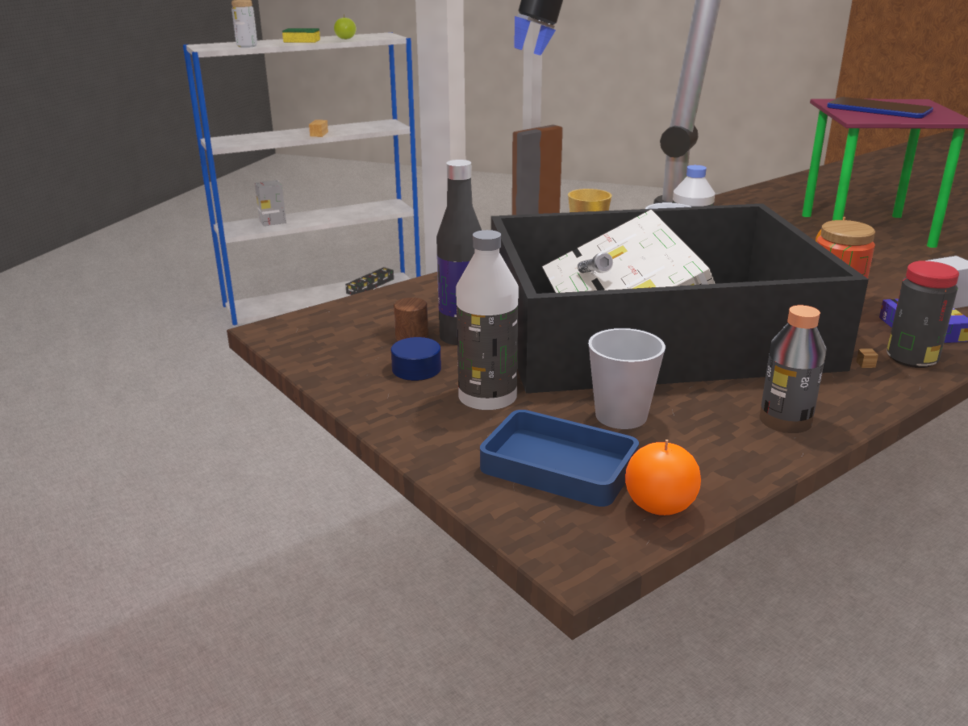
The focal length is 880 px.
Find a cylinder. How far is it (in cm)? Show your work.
Pixel: (415, 358)
Edge pixels: (391, 358), (440, 358)
Size in pixels = 440 − 391 = 49 px
True size ≈ 5.9 cm
Depth = focal length × true size / size in pixels = 880 × 5.9 / 49 = 106.0 cm
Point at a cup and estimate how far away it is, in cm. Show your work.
Pixel: (624, 378)
Edge pixels: (592, 378), (657, 378)
Size in pixels = 657 − 592 = 65 px
True size ≈ 6.8 cm
Depth = focal length × true size / size in pixels = 880 × 6.8 / 65 = 92.1 cm
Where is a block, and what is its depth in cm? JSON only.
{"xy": [866, 358], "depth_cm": 107.8}
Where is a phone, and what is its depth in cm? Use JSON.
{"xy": [880, 107], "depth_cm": 143.1}
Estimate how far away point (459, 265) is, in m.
1.09
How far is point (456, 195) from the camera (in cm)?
107.0
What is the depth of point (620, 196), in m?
4.14
